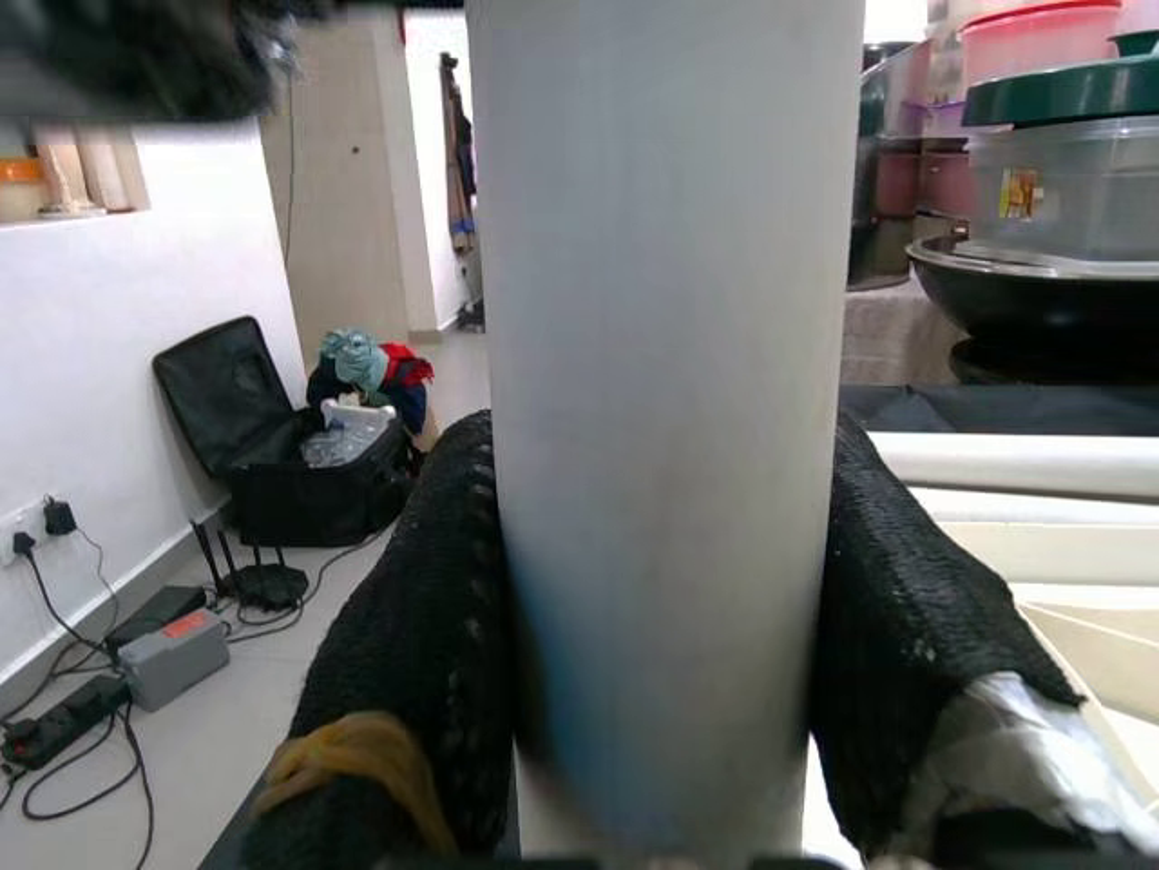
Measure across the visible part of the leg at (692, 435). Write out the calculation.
Physical span ≈ 3.0 cm
Edges: (497, 435), (833, 435)
Span in pixels = 833 − 497 = 336 px
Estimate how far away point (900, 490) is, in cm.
7.2
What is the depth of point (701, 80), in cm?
5.4
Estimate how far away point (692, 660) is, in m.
0.063
